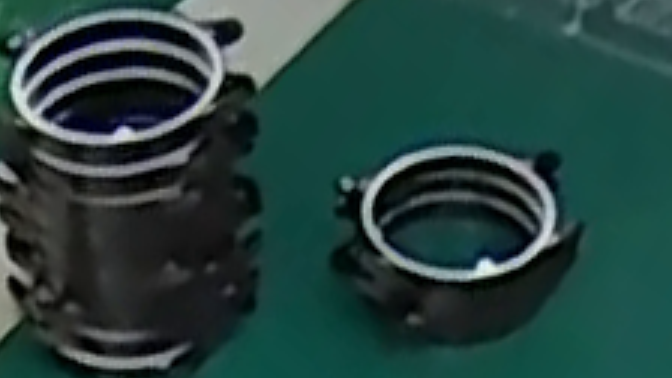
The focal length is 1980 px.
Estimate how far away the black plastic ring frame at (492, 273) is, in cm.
47.0
